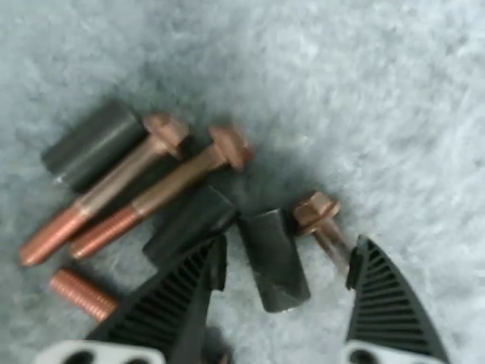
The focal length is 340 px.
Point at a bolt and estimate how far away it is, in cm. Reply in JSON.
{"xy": [167, 132], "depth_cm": 10.6}
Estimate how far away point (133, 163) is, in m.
0.109
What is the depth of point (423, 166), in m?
0.123
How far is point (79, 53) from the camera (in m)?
0.118
